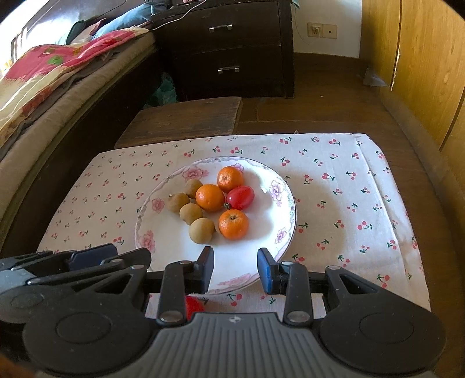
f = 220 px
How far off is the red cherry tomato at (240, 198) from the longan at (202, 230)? About 5.7 cm
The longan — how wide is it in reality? About 3.0 cm
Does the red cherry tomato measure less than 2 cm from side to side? No
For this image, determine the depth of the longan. About 23.2 cm
